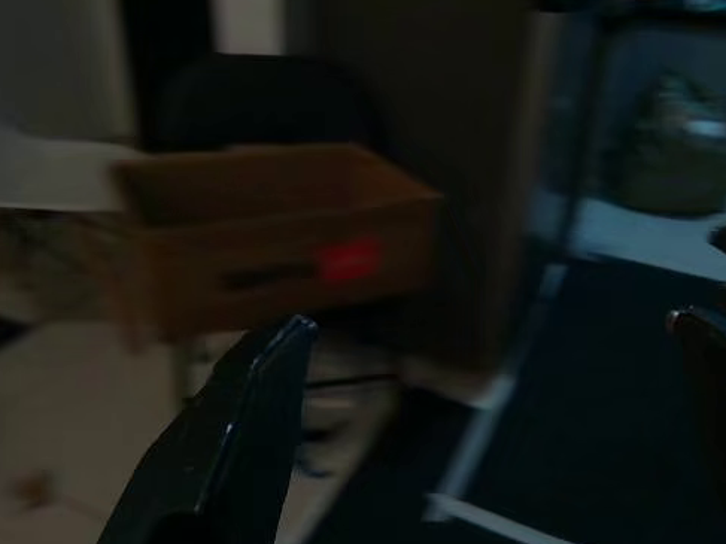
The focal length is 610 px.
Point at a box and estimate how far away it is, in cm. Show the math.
Location: (251, 236)
Opposite edges: (137, 253), (438, 201)
Size in the image = sqrt((438 - 137)^2 + (253 - 201)^2) = 305 px
Physical size: about 43.0 cm
Distance = focal length * physical size / size in the image = 610 * 43.0 / 305 = 86.0 cm
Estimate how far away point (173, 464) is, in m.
0.071
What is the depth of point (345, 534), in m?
0.980
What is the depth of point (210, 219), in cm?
104.2
